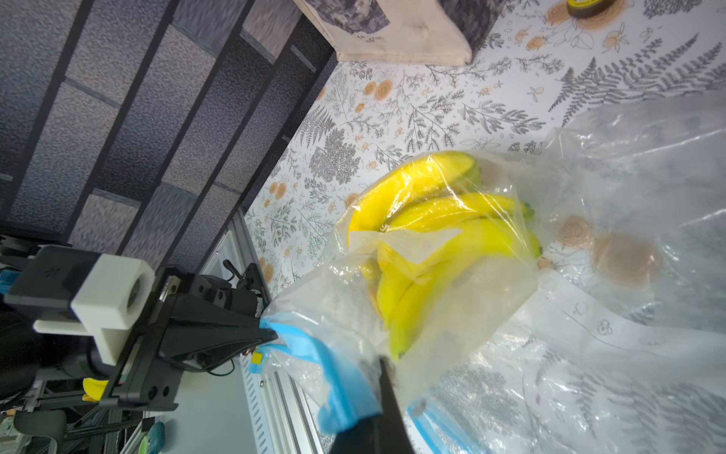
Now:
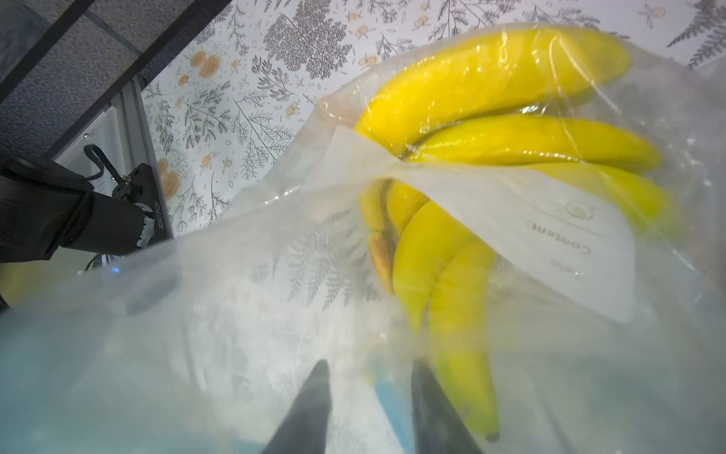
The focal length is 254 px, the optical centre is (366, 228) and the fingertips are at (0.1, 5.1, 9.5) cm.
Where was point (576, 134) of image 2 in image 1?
[464, 203]
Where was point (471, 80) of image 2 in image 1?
[402, 188]
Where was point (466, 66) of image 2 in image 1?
[397, 182]
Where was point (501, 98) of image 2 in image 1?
[420, 193]
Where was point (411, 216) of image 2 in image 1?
[389, 262]
